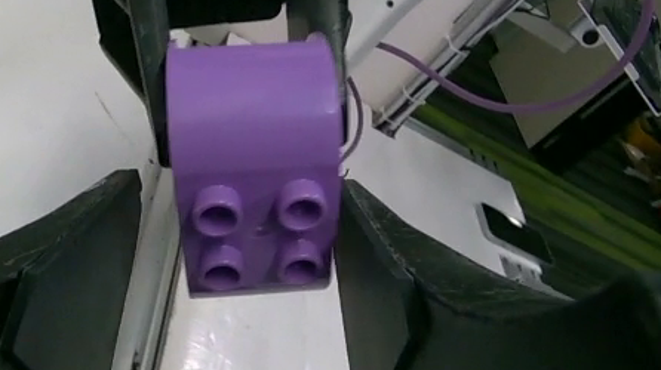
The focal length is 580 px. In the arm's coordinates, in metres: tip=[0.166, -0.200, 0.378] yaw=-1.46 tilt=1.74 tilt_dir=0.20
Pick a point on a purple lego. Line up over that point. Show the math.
Purple lego: pixel (257, 123)
Going straight down, the gripper lands at: (231, 187)
Gap right in the image ≈ -0.012 m (measured in the arm's xy plane; from this camera angle, the point appears right of the landing spot)
Gap up in the image ≈ -0.022 m (measured in the arm's xy plane; from this camera angle, the point appears above the landing spot)
Image right, in the arm's axes = (cos(yaw), sin(yaw)) = (cos(-1.46), sin(-1.46)) = (0.111, -0.994)
Image up, in the arm's axes = (-sin(yaw), cos(yaw)) = (0.994, 0.111)
Move = gap right × image right + gap up × image up = -0.012 × (0.111, -0.994) + (-0.022) × (0.994, 0.111) = (-0.023, 0.009) m
Target = tip + move = (0.166, -0.200) + (-0.023, 0.009) = (0.143, -0.191) m
Distance to move = √((-0.023)² + 0.009²) = 0.025 m
Lined up before the move (within 0.02 m)? 0.025 ≥ 0.02, so no
